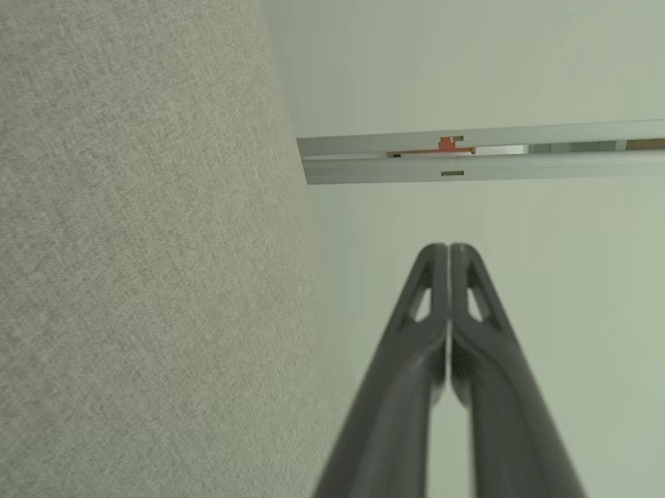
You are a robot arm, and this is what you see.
Prompt: How much distance lies between the point at <98, 47> and the point at <35, 266>, point to point?
Options: 0.147 m | 0.413 m | 0.087 m | 0.246 m
Response: 0.087 m

Prompt: Where along the depth axis is the point at <589, 38>, counting from the camera?
Options: 0.557 m | 1.013 m
Response: 0.557 m

Prompt: Using depth, how far is the point at <85, 107> from the point at <589, 38>?
Options: 0.970 m | 0.587 m
Response: 0.587 m

Prompt: How far does the camera sit from the point at <97, 232>?
Options: 1.037 m | 0.350 m | 0.204 m | 0.603 m
Response: 0.204 m

Prompt: Distance of the point at <35, 266> from the lens?
Options: 0.336 m | 0.097 m | 0.180 m | 0.052 m
Response: 0.180 m

Prompt: Distance, the point at <97, 232> to the point at <29, 40>?
Options: 0.069 m | 0.141 m
Response: 0.069 m

Prompt: How far off is the point at <98, 47> from whoever took this picture?
Options: 0.333 m | 0.204 m
Response: 0.204 m

